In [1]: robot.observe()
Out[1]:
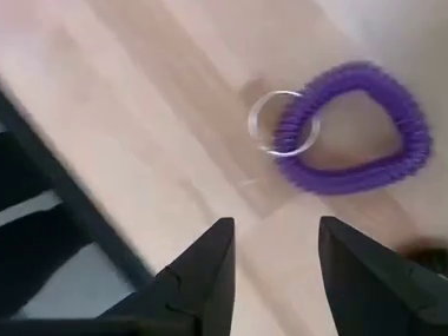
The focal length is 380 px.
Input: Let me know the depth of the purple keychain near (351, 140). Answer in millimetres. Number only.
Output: 137
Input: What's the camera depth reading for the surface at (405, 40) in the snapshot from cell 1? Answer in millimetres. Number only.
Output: 121
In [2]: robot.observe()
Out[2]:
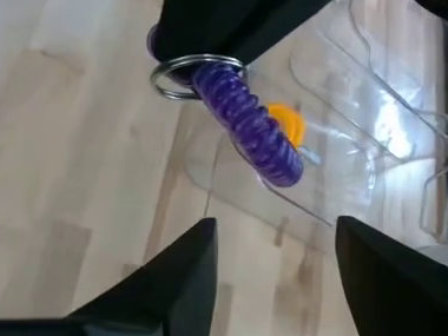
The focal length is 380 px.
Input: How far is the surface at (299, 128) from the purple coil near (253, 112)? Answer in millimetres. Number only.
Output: 332
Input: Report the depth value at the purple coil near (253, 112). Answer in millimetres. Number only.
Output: 83
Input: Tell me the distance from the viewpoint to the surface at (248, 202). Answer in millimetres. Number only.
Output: 371
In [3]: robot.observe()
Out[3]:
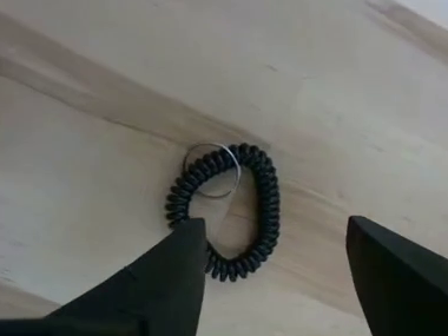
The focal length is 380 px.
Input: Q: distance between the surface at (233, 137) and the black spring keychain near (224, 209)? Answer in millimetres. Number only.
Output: 31
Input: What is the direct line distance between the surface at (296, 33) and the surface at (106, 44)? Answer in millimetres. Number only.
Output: 76
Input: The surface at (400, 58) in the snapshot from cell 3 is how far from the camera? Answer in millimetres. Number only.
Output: 158
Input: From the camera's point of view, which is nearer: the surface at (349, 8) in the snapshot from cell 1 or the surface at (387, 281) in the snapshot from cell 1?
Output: surface at (387, 281) in the snapshot from cell 1
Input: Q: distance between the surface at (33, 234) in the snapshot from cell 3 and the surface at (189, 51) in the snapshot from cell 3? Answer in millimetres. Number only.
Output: 100
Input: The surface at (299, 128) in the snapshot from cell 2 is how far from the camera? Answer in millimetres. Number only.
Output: 405
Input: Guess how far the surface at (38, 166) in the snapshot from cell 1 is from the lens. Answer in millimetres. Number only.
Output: 205
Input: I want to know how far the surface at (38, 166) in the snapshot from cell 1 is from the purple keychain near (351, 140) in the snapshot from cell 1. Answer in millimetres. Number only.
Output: 159
